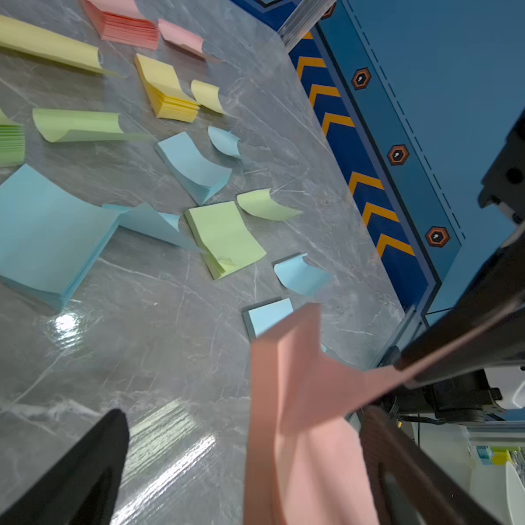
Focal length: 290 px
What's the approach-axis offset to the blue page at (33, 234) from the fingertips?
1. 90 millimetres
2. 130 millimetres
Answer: 2. 130 millimetres
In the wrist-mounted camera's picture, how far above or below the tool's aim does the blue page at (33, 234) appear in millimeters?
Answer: Up 8 millimetres
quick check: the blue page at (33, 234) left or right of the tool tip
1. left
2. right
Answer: 1. left
